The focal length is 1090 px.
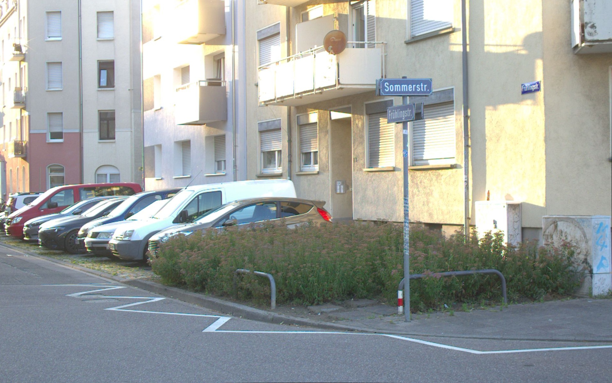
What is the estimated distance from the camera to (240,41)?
35.5 m

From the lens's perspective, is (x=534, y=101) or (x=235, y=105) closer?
(x=534, y=101)

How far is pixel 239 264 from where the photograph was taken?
641 inches

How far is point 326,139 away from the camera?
2958 centimetres

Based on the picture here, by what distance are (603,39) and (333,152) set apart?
37.7 ft

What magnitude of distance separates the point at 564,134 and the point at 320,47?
9.62 metres

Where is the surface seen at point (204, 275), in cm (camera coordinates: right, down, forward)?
(-155, 135, 1699)

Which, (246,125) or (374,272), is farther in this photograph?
(246,125)

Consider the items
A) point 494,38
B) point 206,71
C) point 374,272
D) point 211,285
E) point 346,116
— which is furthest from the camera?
point 206,71

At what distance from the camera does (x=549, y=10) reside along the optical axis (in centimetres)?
1988

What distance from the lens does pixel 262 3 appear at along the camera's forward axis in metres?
34.0

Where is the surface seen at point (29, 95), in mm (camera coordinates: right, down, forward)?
(-19174, -6392, 76185)

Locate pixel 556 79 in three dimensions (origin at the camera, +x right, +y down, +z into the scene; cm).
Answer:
(457, -194, 1975)

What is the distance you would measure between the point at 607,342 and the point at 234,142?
86.6 feet

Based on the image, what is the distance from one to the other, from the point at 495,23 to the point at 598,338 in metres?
11.0

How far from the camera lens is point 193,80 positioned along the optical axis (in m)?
41.6

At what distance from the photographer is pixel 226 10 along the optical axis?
35.7 meters

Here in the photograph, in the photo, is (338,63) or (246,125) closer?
(338,63)

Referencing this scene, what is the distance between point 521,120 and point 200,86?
62.7 feet

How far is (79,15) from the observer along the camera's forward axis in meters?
75.0

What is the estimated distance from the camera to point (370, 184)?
27.0m

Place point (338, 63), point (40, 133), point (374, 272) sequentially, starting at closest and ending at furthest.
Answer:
point (374, 272)
point (338, 63)
point (40, 133)

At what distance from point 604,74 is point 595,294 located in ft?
19.0
